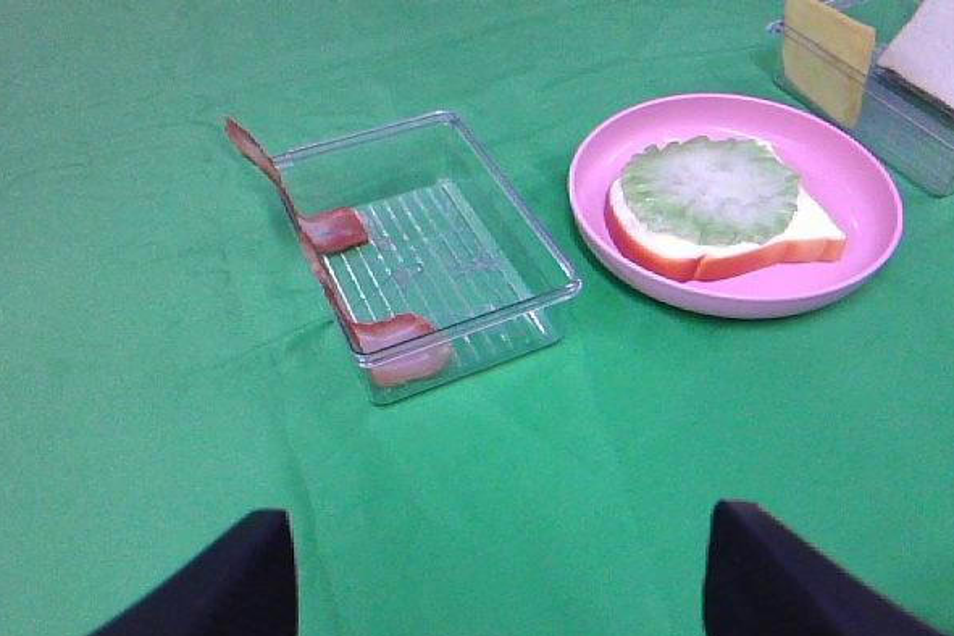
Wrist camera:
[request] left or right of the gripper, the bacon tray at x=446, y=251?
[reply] Left
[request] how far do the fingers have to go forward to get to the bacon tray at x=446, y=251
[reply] 41.3 centimeters
